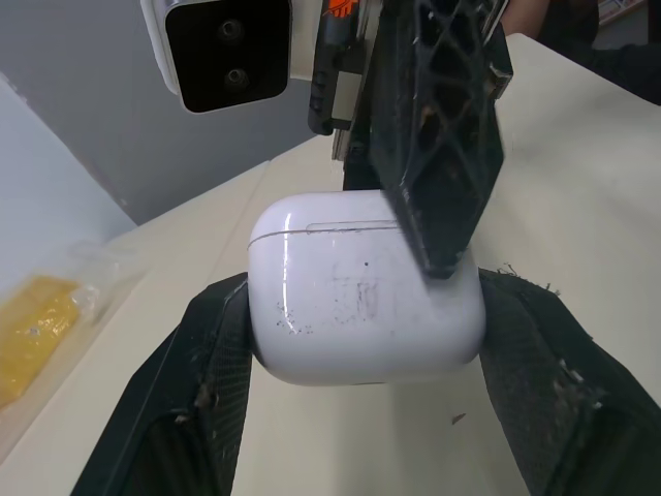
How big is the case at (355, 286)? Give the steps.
True size ≈ 4.8 cm
Endpoints: (249, 293), (479, 280)
Size in pixels = sqrt((479 - 249)^2 + (293 - 280)^2) = 230 px
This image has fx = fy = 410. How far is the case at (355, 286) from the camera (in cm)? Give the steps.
Distance from the camera = focal length * true size / size in pixels = 410 * 4.8 / 230 = 8.6 cm
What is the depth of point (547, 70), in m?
0.389
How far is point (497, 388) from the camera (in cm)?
8.0
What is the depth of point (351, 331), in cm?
7.8
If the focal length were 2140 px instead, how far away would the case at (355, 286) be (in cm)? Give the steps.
Distance from the camera = focal length * true size / size in pixels = 2140 * 4.8 / 230 = 44.7 cm
